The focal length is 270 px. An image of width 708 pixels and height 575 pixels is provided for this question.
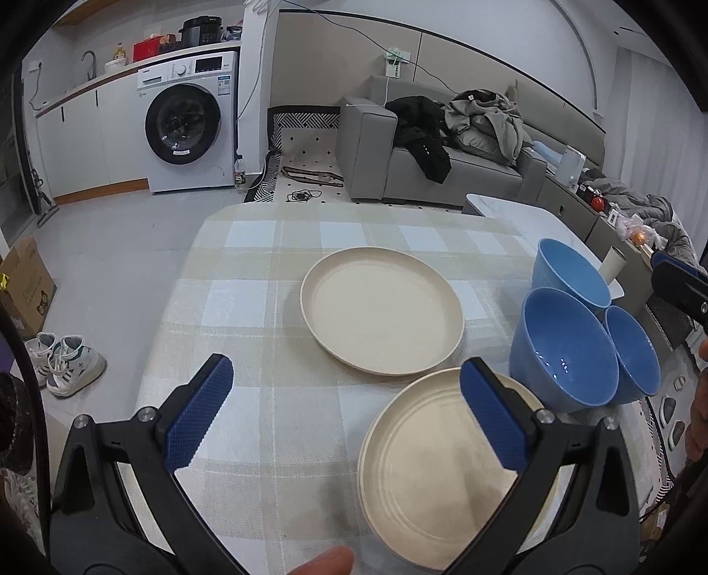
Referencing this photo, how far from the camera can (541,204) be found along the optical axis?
55.77 inches

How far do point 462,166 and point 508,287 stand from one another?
1438mm

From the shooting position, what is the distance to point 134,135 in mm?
1209

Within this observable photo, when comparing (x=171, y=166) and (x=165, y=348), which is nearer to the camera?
(x=165, y=348)

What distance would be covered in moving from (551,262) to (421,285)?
0.281 meters

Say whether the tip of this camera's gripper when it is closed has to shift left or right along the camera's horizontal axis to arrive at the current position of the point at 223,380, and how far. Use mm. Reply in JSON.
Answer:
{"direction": "left", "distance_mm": 48}

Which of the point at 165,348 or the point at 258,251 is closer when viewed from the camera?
the point at 165,348

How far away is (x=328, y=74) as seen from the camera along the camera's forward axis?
153.4 cm

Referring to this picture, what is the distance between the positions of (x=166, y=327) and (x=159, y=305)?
80.7 centimetres

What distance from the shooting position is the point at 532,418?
0.062 metres

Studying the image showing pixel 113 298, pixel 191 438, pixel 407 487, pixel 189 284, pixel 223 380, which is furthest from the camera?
pixel 113 298

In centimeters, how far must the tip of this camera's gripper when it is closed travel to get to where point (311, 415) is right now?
15.2

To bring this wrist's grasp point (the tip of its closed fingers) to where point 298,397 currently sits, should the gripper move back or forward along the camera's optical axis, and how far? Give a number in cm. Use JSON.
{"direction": "forward", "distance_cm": 12.5}

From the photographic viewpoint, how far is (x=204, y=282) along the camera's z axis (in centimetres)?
35.6

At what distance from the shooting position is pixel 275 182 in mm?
1803

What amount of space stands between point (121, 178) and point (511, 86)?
10.570 ft

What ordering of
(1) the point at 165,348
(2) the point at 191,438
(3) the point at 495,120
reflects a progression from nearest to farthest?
(2) the point at 191,438 → (1) the point at 165,348 → (3) the point at 495,120

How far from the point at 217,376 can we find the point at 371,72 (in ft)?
6.992

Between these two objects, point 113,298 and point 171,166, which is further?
point 171,166

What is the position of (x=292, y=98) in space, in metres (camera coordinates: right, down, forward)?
(-0.385, -1.339, 1.646)

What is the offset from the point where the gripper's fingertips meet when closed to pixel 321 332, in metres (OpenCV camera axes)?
(-0.028, 0.027, 0.189)

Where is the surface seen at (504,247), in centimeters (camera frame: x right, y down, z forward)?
(36.9, -7.7, 54.6)

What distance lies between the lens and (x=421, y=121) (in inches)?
57.35

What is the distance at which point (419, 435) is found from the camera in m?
0.230

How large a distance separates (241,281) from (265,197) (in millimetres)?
1398

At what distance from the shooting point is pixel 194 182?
5.090 ft

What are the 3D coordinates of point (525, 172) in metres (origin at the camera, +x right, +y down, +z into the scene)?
(1.398, -0.833, 1.627)
